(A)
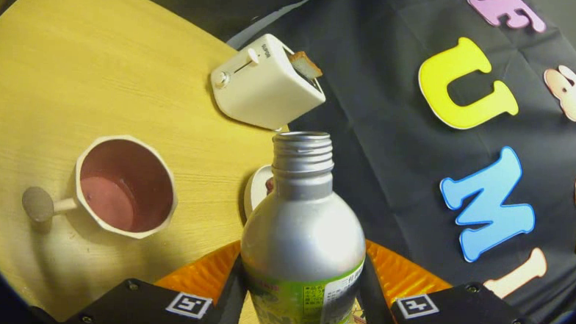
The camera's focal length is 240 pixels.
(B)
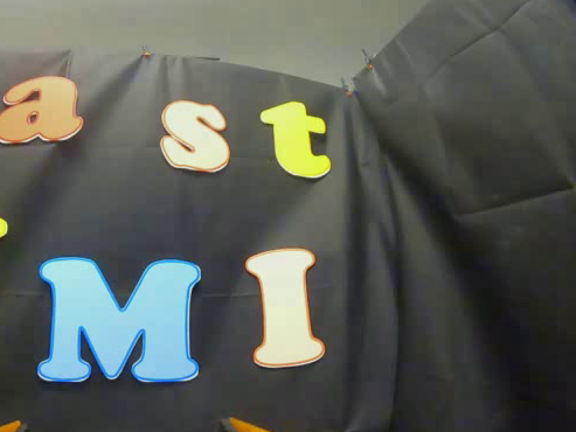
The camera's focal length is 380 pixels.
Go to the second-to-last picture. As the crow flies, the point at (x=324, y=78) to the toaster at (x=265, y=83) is 46 centimeters.
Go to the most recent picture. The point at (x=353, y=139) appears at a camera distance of 112 centimeters.
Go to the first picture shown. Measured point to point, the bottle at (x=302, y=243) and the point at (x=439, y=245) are 71 centimeters apart.
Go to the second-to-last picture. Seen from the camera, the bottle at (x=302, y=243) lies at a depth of 10 centimeters.
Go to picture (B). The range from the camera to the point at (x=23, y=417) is 53 centimeters.
